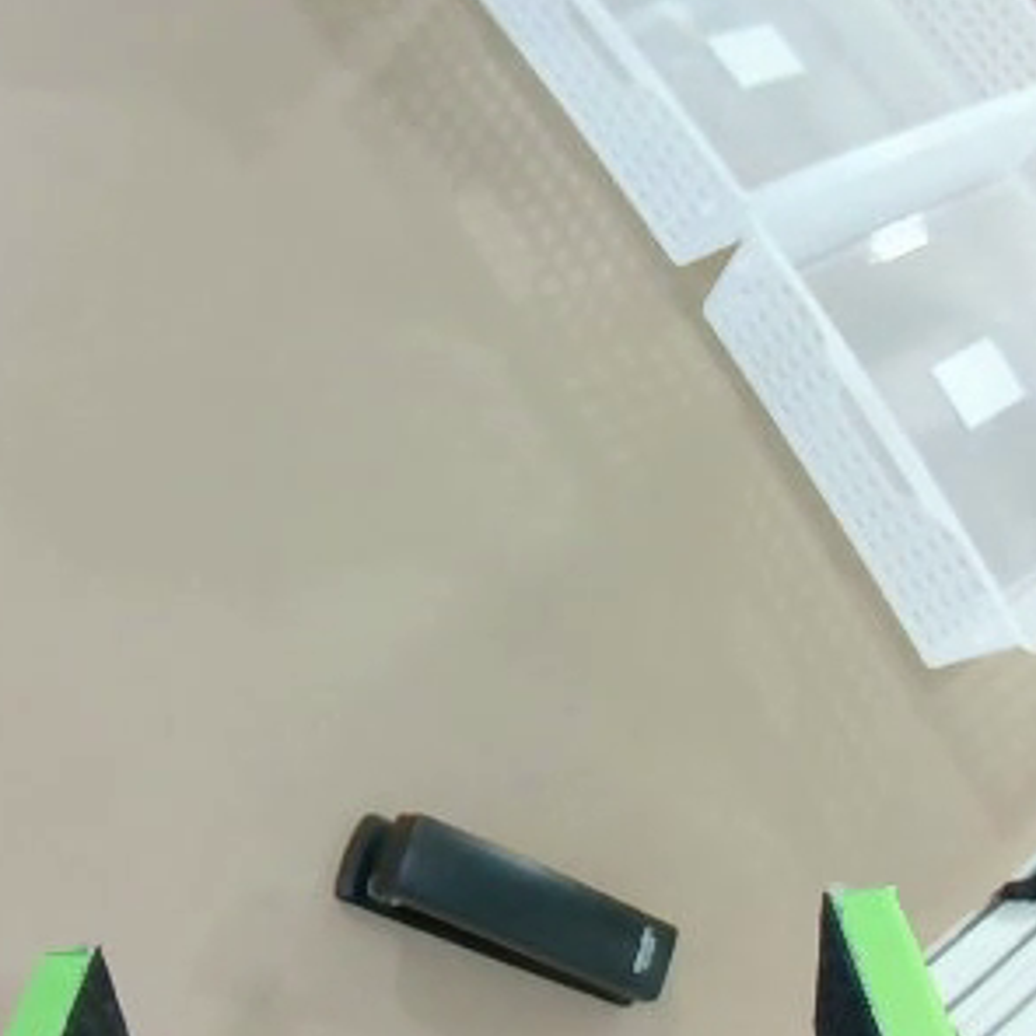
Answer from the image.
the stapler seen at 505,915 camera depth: 16 inches.
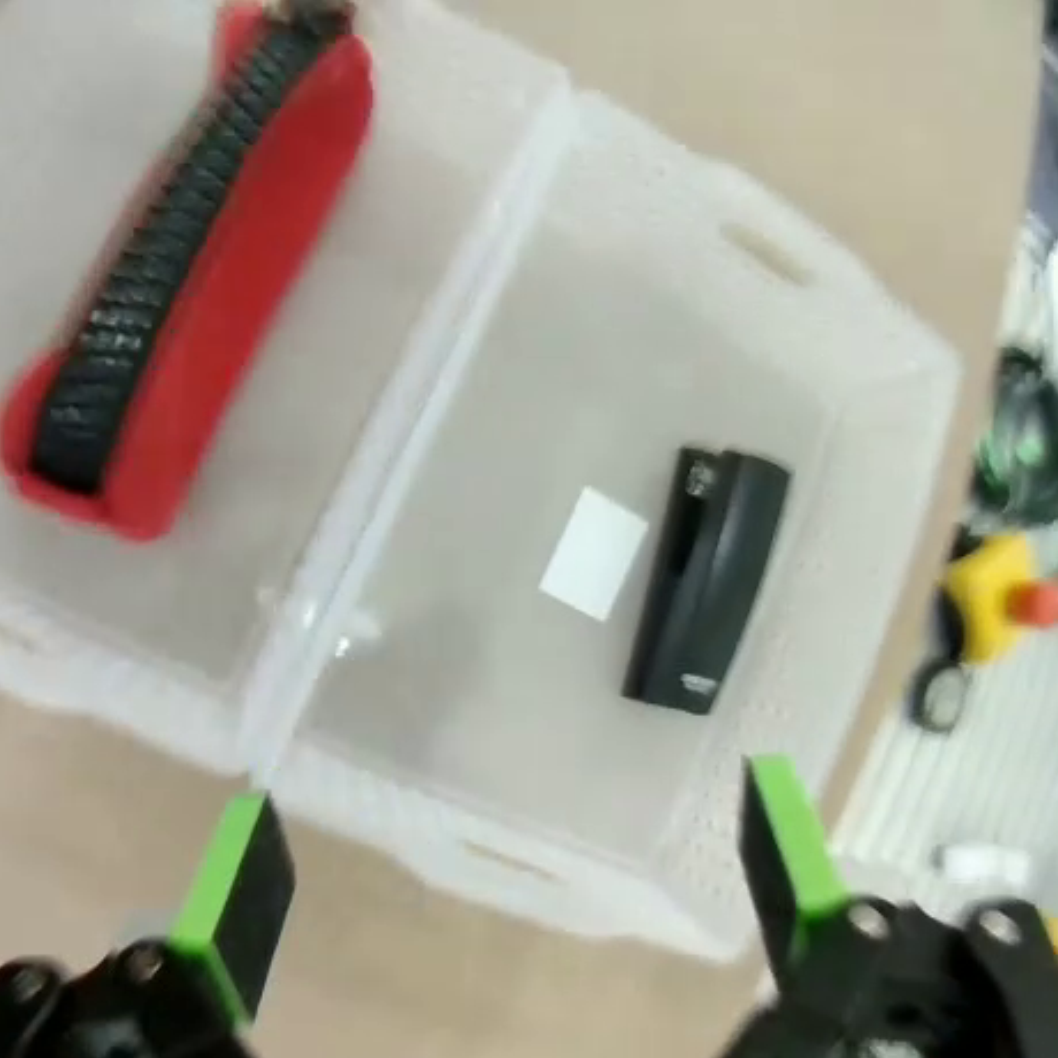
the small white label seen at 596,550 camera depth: 15 inches.
